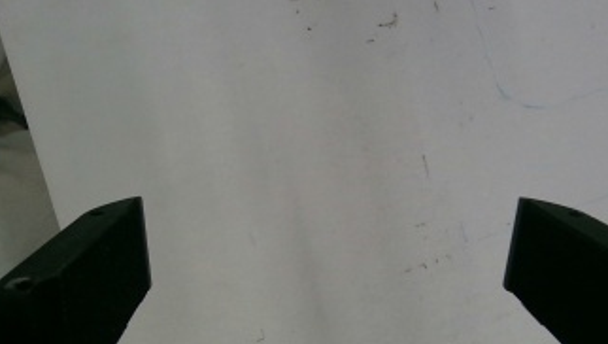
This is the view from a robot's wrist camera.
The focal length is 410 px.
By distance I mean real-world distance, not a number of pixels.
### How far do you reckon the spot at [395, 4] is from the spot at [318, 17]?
Roughly 0.053 metres

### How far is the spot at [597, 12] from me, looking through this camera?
Roughly 0.297 metres

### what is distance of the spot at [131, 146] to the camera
Roughly 0.256 metres

